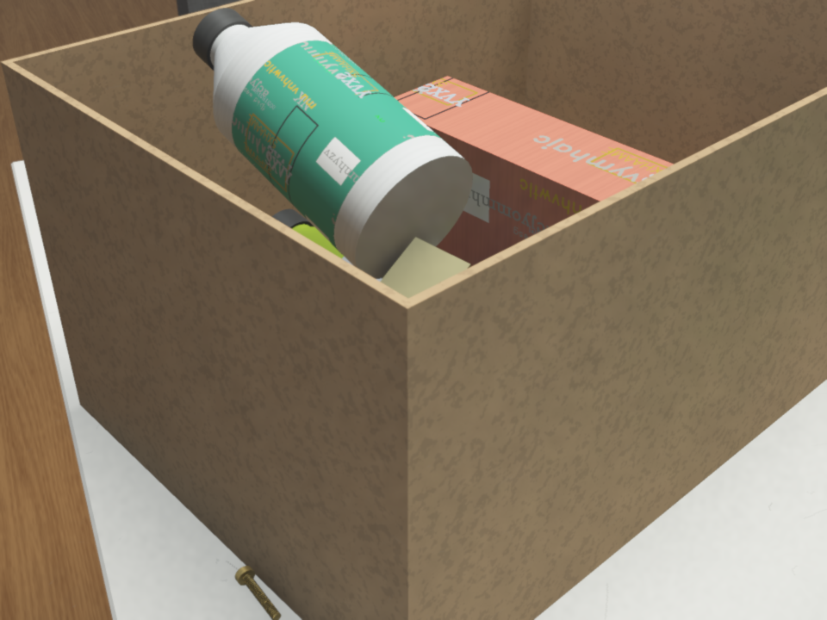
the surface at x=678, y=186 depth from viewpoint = 420mm
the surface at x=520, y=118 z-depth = 606mm
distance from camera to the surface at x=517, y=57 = 778mm
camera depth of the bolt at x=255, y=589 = 507mm
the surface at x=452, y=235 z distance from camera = 628mm
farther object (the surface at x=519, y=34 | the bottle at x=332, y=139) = the surface at x=519, y=34
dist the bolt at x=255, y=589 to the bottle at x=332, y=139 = 224mm
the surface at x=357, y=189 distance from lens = 437mm
